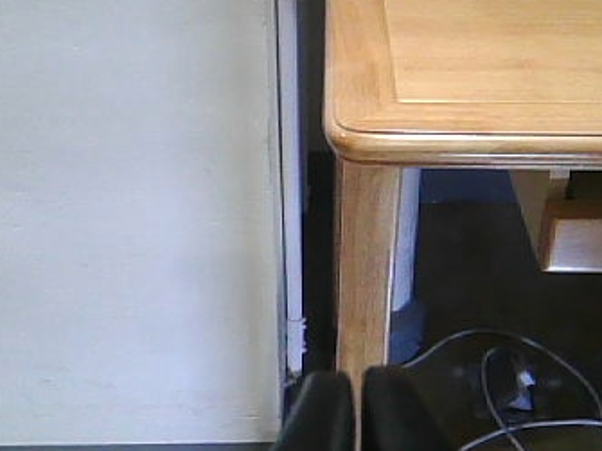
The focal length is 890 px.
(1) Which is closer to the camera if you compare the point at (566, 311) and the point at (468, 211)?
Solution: the point at (566, 311)
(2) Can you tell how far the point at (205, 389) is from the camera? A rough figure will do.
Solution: 43 inches
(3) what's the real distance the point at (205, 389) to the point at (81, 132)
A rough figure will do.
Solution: 14 inches
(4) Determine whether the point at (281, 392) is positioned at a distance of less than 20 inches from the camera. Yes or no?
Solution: no
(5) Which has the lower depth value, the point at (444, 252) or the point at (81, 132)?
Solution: the point at (81, 132)
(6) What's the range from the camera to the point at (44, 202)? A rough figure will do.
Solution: 36 inches
